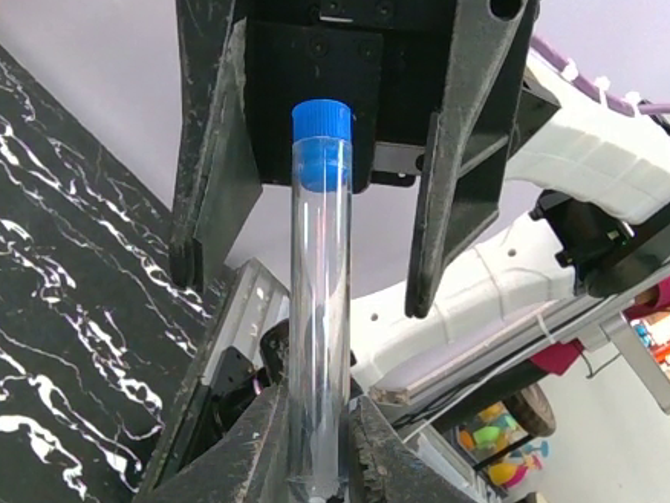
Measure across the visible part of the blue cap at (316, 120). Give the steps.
Actual span ≈ 1.2 cm
Edges: (292, 120), (351, 120)
Span in pixels = 351 - 292 = 59 px
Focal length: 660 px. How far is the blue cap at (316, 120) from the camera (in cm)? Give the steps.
Distance from the camera = focal length · actual span / span in pixels = 660 · 1.2 / 59 = 13.4 cm
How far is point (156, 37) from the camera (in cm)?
68.9
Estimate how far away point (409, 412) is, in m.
0.906
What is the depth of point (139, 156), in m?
0.750
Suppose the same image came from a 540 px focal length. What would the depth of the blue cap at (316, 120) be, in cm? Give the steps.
Distance from the camera = focal length · actual span / span in pixels = 540 · 1.2 / 59 = 11.0 cm
